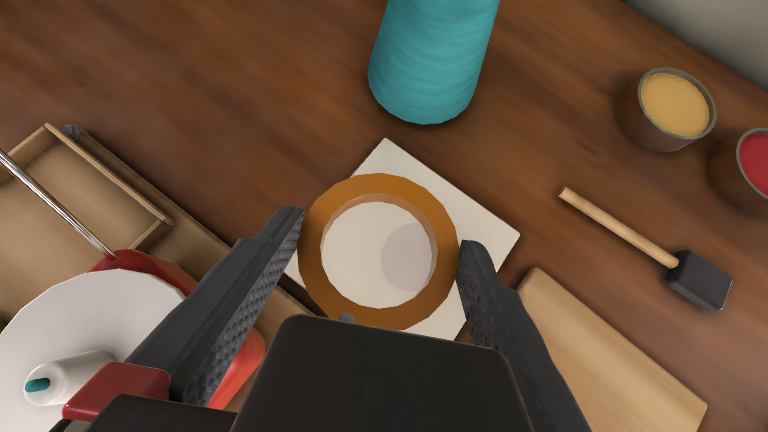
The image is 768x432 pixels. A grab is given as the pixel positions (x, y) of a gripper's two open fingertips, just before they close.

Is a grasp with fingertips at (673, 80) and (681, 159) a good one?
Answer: Yes

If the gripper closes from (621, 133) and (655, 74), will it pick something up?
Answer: Yes

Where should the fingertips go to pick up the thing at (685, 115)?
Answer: [[625, 81], [690, 152]]

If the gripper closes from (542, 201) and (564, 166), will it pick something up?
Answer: No

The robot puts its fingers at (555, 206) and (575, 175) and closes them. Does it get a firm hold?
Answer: No

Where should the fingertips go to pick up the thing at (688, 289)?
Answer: [[626, 257], [639, 229]]

